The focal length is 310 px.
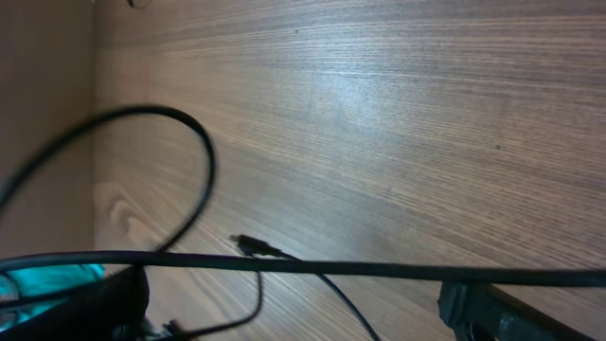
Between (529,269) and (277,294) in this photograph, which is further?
(277,294)

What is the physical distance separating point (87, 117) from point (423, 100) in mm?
753

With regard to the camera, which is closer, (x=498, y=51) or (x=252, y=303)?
(x=498, y=51)

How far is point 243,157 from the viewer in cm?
39.0

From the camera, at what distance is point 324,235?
32.1 cm

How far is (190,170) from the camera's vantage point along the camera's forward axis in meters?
0.469

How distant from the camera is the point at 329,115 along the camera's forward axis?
0.306 metres

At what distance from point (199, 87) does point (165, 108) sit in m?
0.101

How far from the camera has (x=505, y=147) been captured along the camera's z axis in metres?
0.216

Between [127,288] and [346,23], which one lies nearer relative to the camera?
[127,288]

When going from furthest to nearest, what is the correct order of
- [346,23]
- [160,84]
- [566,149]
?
[160,84]
[346,23]
[566,149]

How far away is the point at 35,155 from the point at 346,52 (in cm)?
71.9

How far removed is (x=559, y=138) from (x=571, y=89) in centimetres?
3.1

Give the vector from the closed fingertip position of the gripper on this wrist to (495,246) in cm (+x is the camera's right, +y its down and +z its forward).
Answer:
(14.5, 2.2, 13.0)

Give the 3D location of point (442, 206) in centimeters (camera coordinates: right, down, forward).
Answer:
(11.5, 2.9, 24.6)

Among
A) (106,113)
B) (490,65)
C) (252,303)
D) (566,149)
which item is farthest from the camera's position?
(106,113)

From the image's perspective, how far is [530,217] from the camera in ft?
0.688

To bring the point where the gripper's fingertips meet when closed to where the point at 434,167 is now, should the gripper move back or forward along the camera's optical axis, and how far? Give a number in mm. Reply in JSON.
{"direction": "forward", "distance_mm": 153}

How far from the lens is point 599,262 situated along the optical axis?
190mm

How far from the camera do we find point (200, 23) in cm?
42.6

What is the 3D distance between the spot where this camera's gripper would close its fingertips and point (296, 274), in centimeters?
26.9

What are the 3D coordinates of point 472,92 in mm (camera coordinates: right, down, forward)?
(128, -58, 226)

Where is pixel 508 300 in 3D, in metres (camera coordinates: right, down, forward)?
(0.049, 0.031, 0.071)

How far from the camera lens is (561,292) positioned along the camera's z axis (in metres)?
0.203

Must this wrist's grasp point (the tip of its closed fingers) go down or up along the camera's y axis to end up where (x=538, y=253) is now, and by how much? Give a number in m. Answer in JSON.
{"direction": "down", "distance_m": 0.023}

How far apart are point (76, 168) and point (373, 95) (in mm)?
744

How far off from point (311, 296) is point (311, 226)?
80 mm
